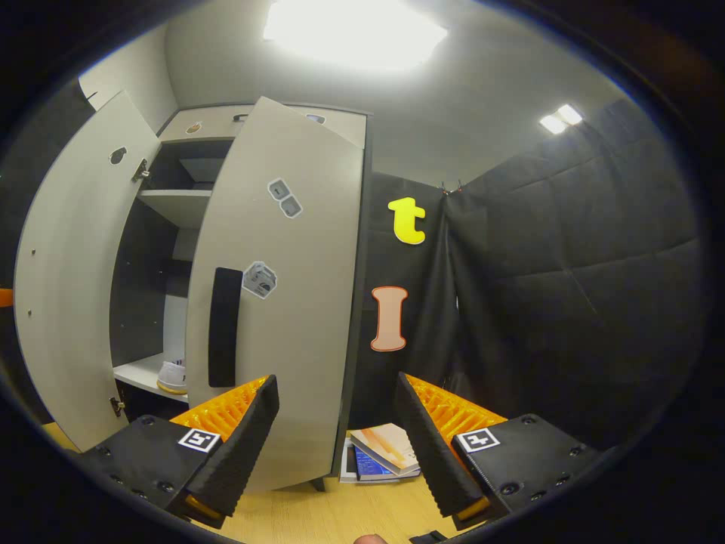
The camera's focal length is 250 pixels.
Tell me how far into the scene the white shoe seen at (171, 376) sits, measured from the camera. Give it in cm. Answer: 29.7
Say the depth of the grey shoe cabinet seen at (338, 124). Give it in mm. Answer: 468
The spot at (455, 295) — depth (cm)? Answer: 101.0
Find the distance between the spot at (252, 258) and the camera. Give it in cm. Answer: 29.1
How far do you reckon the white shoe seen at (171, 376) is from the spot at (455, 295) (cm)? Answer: 104.3
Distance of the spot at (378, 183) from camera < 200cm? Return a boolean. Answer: True
